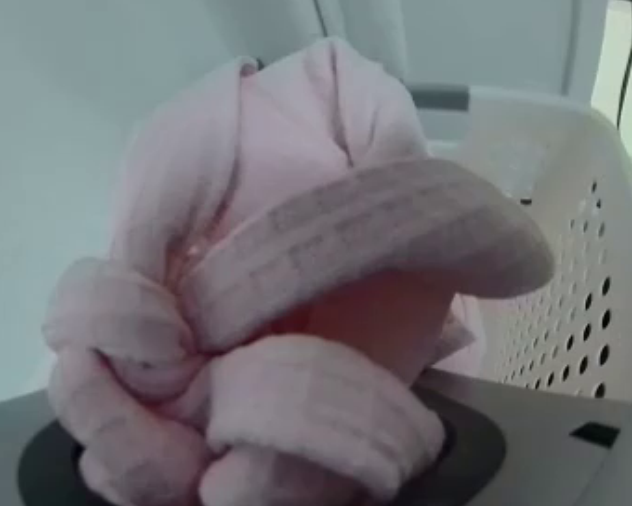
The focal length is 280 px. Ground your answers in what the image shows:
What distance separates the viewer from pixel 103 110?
0.404 metres

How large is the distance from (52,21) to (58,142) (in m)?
0.231

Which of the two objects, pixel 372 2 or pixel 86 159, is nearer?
pixel 86 159

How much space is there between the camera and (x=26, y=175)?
29.5 centimetres

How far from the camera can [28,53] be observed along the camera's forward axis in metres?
0.240

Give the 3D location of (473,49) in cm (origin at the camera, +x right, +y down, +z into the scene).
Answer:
(45.8, -54.1, 62.9)

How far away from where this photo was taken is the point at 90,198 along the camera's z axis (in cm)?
41.4

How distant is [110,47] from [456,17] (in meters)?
0.825

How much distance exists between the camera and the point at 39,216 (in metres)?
0.328

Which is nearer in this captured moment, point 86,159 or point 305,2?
point 86,159

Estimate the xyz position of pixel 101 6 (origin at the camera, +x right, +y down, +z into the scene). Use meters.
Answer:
(-0.412, -0.493, 0.330)

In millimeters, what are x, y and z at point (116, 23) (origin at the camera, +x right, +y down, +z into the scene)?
(-399, -476, 373)

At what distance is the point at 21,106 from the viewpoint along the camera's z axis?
25.9 cm

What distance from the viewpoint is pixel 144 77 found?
475mm

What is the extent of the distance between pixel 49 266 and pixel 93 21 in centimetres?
48.8

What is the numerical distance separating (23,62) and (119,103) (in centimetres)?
20.9

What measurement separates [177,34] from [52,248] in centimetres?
60.1

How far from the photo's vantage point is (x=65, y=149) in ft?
1.153

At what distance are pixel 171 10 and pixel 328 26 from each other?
40.9cm

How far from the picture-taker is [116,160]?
1.502 ft
